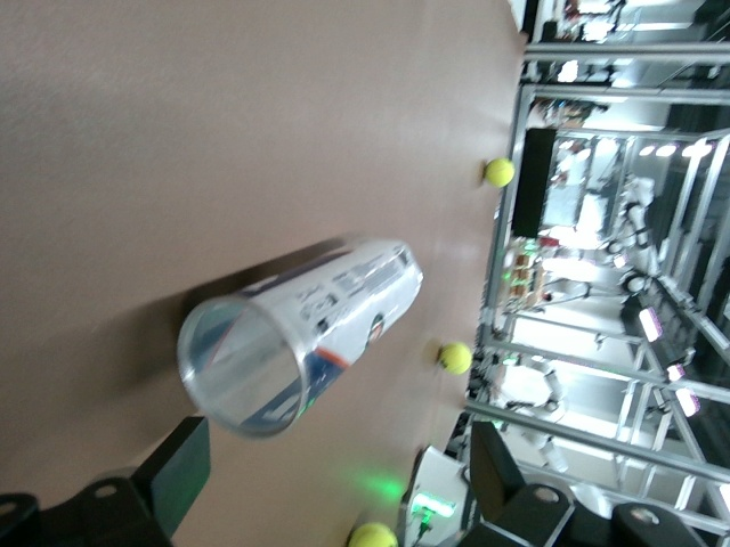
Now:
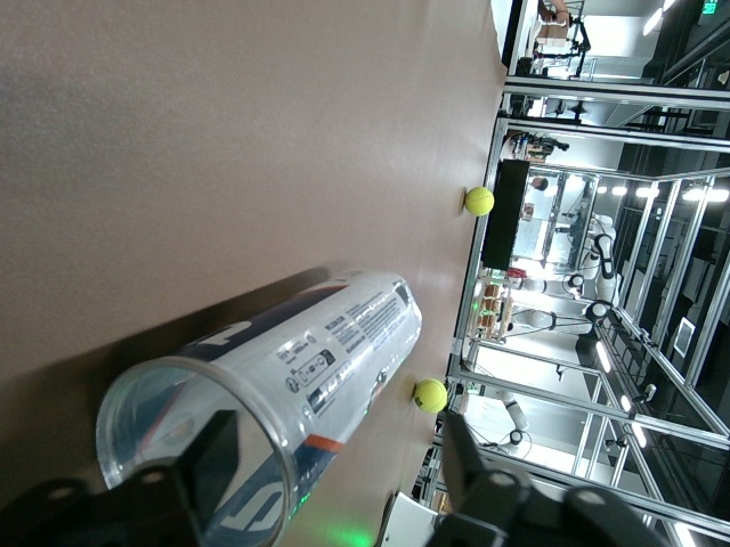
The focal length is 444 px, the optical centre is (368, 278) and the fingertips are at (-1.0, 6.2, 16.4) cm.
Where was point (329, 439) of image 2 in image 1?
[334, 355]
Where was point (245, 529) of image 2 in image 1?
[279, 415]
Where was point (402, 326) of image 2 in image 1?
[399, 282]
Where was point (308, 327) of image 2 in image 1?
[319, 279]
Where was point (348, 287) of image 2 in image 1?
[354, 251]
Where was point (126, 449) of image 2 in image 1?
[197, 357]
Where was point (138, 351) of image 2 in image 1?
[203, 296]
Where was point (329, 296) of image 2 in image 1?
[337, 258]
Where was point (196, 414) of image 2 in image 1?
[244, 343]
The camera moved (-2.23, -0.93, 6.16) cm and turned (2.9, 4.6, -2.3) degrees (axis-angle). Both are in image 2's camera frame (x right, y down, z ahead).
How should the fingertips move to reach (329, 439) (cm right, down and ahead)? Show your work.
Match in image 1: (334, 355)
Lens distortion: small
With the camera's turn undone = (334, 355) rotated by (-2.9, -4.6, 2.3) degrees = (294, 377)
Parallax in y = 377 - 439 = -62 px
Pixels from centre = 377 - 278 = 99 px
Depth = (focal length * move down - pixels from centre * move ahead) / parallax = (444 * (-0.93) - 99 * 6.16) / (-62) = (-412.92 - 609.84) / (-62) = -1022.76 / (-62) = 16.5 cm
Right of the camera = (x - centre x) * depth / focal length = (329 - 368) * 16.5 / 444 = -1.4 cm
Down from the camera = (y - centre y) * depth / focal length = (439 - 278) * 16.5 / 444 = 6.0 cm
From the fingertips = (right, down, depth) - fingertips = (-1.4, 6.0, 16.5) - (-1.0, 6.2, 16.4) = (-0.4, -0.2, 0.1) cm
Between the fingers? yes
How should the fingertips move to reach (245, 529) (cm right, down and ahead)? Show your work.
Match in image 1: (279, 415)
Lens distortion: small
With the camera's turn undone = (279, 415) rotated by (-2.9, -4.6, 2.3) degrees = (233, 439)
Parallax in y = 439 - 529 = -90 px
Pixels from centre = 439 - 278 = 161 px
Depth = (focal length * move down - pixels from centre * move ahead) / parallax = (444 * (-0.93) - 161 * 6.16) / (-90) = (-412.92 - 991.76) / (-90) = -1404.68 / (-90) = 15.6 cm
Right of the camera = (x - centre x) * depth / focal length = (245 - 368) * 15.6 / 444 = -4.3 cm
Down from the camera = (y - centre y) * depth / focal length = (529 - 278) * 15.6 / 444 = 8.8 cm
From the fingertips = (right, down, depth) - fingertips = (-4.3, 8.8, 15.6) - (-1.0, 6.2, 16.4) = (-3.3, 2.6, -0.8) cm
Between the fingers? no
